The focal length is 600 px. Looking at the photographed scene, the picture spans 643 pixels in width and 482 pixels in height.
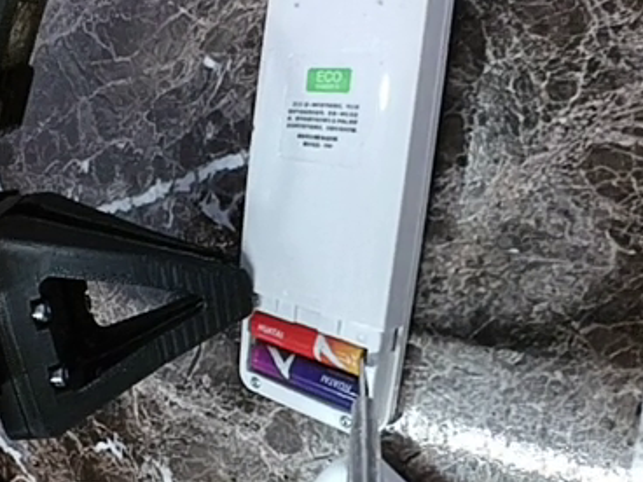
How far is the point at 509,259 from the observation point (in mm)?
150

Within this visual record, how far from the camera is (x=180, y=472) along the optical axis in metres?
0.24

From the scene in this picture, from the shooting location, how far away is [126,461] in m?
0.26

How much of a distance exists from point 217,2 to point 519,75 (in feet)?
0.40

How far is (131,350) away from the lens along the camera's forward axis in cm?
17.7

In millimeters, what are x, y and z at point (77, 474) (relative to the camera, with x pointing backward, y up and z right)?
(-294, -125, -136)

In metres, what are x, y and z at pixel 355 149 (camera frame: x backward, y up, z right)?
(-0.157, 0.024, 0.009)

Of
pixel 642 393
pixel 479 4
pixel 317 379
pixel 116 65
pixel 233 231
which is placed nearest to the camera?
pixel 642 393

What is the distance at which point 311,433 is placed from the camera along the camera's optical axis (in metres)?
0.19

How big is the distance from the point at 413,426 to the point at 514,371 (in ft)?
0.12

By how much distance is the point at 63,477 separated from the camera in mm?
305

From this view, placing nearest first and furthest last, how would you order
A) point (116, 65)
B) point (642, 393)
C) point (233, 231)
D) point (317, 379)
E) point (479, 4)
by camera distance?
point (642, 393) → point (479, 4) → point (317, 379) → point (233, 231) → point (116, 65)

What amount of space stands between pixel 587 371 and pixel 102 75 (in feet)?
0.77

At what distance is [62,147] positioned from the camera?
28.3cm

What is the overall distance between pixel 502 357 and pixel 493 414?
17mm

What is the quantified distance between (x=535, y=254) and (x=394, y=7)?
0.07 meters

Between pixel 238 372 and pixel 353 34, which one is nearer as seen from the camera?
pixel 353 34

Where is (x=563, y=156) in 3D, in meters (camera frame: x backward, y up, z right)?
(-0.140, 0.022, 0.060)

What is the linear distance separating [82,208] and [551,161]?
0.14 m

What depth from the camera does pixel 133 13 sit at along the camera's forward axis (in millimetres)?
245

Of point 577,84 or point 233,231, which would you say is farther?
point 233,231

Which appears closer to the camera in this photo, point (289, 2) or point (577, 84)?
point (577, 84)

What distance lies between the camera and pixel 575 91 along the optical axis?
0.14 metres
